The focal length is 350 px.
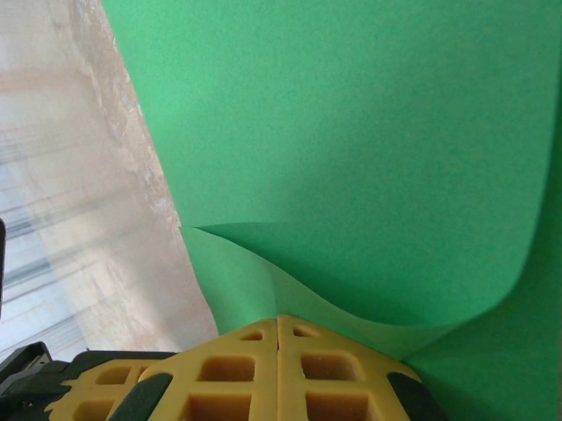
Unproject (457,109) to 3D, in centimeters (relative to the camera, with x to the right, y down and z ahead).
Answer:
(2.2, -1.2, 4.3)

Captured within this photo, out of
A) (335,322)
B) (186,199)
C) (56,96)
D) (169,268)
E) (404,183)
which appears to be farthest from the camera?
(56,96)

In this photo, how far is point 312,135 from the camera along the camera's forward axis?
0.061 meters

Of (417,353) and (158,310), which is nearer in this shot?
(417,353)

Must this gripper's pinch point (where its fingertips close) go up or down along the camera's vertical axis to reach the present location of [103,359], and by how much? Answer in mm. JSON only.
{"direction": "down", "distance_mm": 23}

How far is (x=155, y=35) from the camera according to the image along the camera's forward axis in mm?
83

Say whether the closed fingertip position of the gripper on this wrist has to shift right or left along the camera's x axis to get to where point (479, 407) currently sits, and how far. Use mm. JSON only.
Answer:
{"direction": "right", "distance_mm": 32}

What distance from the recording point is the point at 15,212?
53.1cm

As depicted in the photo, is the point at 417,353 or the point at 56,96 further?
the point at 56,96

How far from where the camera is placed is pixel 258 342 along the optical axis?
0.075m

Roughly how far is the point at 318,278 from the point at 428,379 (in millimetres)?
27

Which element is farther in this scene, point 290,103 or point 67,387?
point 67,387

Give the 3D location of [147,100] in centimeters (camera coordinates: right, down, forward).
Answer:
(-3.8, -3.1, 10.0)

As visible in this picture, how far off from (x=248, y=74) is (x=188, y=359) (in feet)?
0.189

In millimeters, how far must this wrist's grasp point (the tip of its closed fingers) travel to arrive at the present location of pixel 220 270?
27

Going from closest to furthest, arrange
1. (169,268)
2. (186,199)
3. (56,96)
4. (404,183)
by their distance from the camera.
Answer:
1. (404,183)
2. (186,199)
3. (169,268)
4. (56,96)

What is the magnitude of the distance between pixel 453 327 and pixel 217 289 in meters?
0.078

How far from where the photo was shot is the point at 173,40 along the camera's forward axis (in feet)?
0.260

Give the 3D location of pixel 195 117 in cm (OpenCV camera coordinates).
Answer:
(-2.1, -2.2, 8.6)

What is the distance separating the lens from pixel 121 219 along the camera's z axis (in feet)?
0.552

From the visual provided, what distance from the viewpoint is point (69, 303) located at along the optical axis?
1.836ft

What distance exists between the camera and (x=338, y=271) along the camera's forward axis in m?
0.069

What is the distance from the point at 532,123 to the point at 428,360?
4.3 cm

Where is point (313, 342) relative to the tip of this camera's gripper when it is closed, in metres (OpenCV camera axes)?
(0.007, -0.005, -0.019)

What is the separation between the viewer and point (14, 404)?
0.109m

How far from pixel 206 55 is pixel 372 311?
6.3 cm

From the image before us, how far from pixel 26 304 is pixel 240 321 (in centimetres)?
60.6
